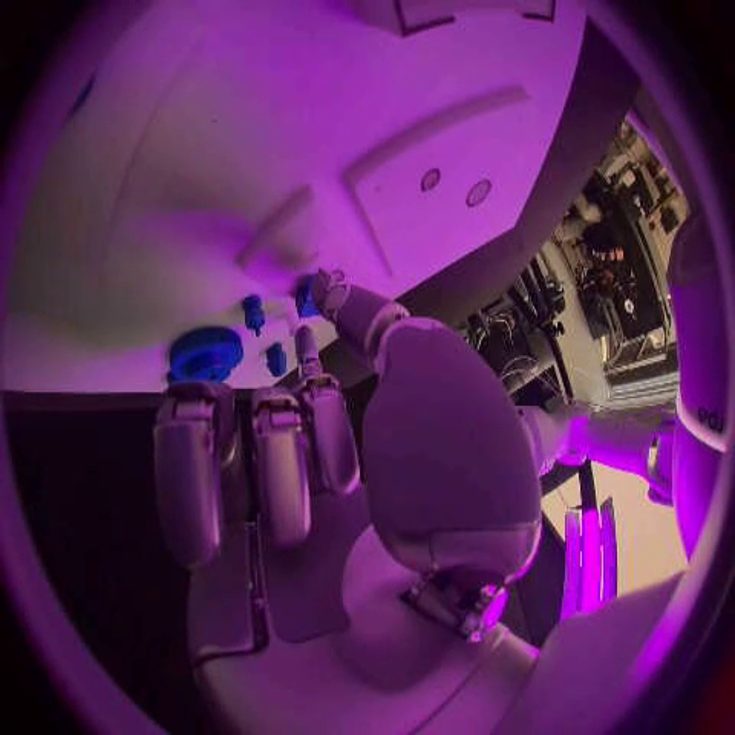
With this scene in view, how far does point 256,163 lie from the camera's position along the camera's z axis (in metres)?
0.060

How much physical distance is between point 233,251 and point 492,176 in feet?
0.552

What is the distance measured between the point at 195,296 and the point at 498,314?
1.400 metres

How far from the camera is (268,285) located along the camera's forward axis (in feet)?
0.378

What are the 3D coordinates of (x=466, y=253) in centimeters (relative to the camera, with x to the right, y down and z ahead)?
(11.8, -10.3, 20.1)

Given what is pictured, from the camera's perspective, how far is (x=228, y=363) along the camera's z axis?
5.82 inches

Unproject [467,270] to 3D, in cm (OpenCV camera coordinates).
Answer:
(14.8, -10.9, 25.2)

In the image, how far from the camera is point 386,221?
0.112 metres

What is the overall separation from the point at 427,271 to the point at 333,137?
161mm

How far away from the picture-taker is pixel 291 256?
105 millimetres

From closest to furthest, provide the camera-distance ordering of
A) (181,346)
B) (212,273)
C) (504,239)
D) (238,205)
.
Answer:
(238,205), (212,273), (181,346), (504,239)

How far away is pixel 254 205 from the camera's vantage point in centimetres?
7.6

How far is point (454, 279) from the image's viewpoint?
26.0cm

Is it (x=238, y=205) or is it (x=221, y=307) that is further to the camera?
(x=221, y=307)

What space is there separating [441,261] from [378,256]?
0.086 metres

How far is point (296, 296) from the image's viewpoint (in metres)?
0.138

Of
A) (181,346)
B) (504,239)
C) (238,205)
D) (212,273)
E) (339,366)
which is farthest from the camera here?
(339,366)

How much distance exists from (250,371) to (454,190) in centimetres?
24.3

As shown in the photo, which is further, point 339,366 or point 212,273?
point 339,366

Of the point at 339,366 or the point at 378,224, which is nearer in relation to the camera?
the point at 378,224

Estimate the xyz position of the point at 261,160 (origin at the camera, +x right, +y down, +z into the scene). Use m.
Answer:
(-0.040, -0.066, 0.060)

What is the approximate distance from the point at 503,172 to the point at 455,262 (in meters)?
0.119

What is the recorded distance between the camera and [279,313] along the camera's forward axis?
158mm
